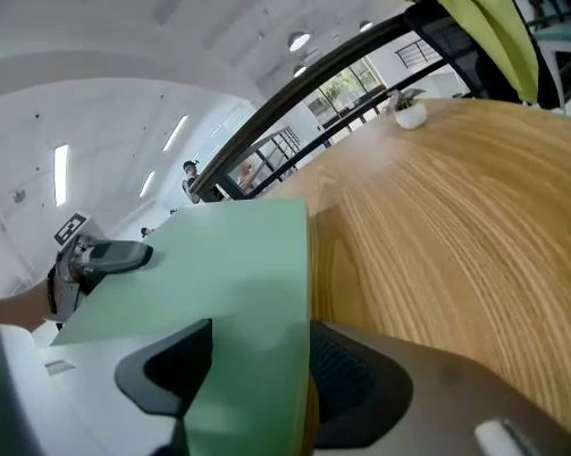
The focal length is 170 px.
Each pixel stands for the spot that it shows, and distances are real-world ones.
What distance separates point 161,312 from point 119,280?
0.269 ft

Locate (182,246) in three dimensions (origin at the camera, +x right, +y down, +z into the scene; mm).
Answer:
(-93, 16, 137)

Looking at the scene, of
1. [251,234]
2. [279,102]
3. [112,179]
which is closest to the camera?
[251,234]

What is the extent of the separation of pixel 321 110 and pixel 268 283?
772.1 cm

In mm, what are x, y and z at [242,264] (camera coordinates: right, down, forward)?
(-33, 28, 126)

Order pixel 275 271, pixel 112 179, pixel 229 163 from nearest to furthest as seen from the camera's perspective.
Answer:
1. pixel 275 271
2. pixel 229 163
3. pixel 112 179

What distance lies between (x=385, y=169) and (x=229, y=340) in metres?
0.294

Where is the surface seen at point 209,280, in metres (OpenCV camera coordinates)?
(-0.055, 0.039, 0.114)

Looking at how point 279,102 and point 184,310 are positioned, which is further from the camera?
point 279,102

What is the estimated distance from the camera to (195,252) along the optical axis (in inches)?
5.22

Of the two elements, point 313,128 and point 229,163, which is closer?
point 229,163

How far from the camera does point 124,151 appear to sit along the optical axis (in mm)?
3114

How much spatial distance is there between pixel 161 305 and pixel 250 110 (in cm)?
539.8

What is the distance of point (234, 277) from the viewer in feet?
0.386

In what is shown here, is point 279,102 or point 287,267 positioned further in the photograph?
point 279,102

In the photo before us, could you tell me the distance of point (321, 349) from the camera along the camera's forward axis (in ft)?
0.234

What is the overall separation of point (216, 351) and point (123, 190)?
22.135ft

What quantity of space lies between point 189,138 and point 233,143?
16.759 feet

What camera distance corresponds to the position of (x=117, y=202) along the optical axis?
13.736 feet

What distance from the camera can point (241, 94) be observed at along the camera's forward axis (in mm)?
3332

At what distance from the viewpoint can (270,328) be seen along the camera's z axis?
0.307 ft

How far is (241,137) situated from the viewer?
2.110ft

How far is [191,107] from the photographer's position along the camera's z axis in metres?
3.695
